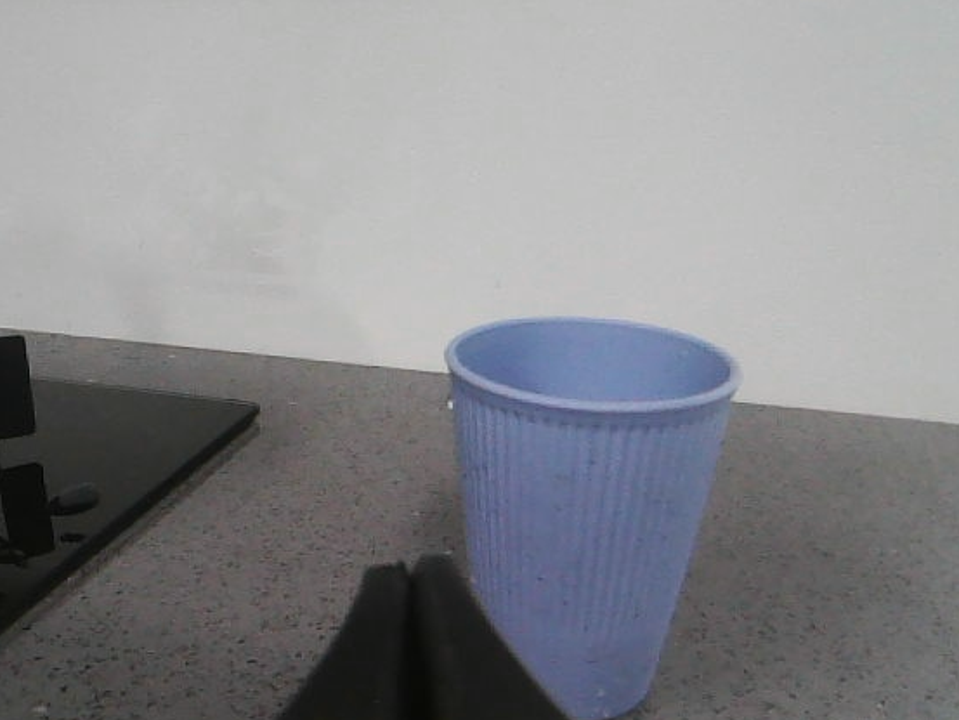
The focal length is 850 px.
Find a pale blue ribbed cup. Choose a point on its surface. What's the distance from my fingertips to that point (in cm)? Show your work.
Where the fingertips would meet: at (422, 623), depth ≈ 11.7 cm
Pale blue ribbed cup: at (590, 420), depth ≈ 20.7 cm
Ahead = object depth - fingertip depth = 20.7 - 11.7 = 9.0 cm
Right of the fingertips ≈ 4.2 cm
Down from the fingertips ≈ -2.5 cm
Straight-line distance = √(ahead² + right² + down²) = √(9.0² + 4.2² + (-2.5)²) = 10.2 cm
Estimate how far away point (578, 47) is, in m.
0.475
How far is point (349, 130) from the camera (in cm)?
52.2
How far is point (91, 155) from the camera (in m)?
0.569
